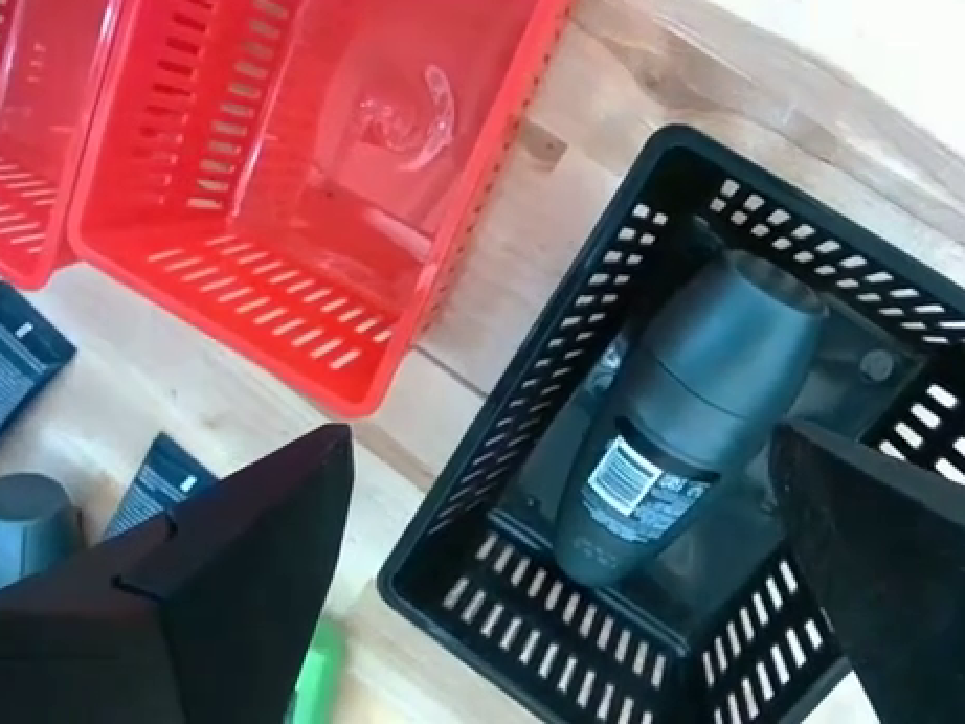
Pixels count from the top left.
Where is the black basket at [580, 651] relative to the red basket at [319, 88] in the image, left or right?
right

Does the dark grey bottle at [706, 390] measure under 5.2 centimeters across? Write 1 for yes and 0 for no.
1

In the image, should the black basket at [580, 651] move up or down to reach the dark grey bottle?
up

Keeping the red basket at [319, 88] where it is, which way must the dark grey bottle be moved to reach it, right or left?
left

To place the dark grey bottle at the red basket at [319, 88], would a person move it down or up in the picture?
up

